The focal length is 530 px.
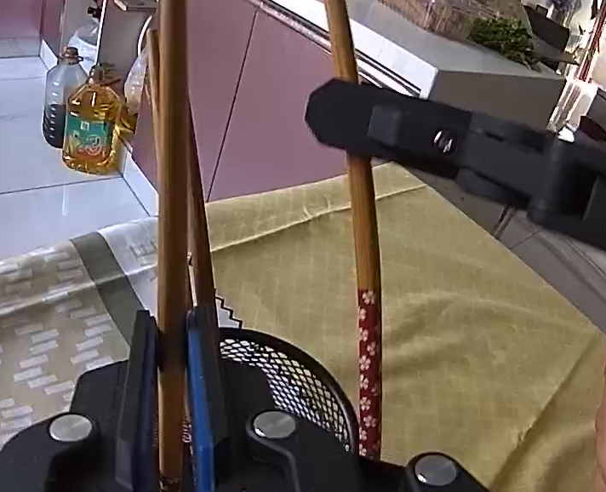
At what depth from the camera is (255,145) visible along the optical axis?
3.450 ft

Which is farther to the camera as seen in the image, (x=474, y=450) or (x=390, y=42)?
(x=390, y=42)

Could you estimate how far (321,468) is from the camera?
0.247 ft

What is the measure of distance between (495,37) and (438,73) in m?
0.417

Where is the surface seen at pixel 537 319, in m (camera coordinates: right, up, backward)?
(0.219, -0.070, -0.446)

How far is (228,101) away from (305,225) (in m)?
0.731

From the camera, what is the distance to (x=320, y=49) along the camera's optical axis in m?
0.850

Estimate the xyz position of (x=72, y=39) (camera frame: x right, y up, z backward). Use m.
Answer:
(-0.847, 0.782, -1.731)

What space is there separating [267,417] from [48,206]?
1500 millimetres

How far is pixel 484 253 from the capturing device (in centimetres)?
50.0

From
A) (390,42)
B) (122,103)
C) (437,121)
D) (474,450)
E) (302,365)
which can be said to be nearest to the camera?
(437,121)

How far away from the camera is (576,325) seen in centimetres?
46.2

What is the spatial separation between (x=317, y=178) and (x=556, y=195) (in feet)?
2.792

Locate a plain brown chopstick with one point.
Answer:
(171, 151)

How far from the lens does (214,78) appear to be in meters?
1.114

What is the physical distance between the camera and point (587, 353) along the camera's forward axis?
0.436 metres

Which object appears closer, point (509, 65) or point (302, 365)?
point (302, 365)

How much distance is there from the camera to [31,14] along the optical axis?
1928mm
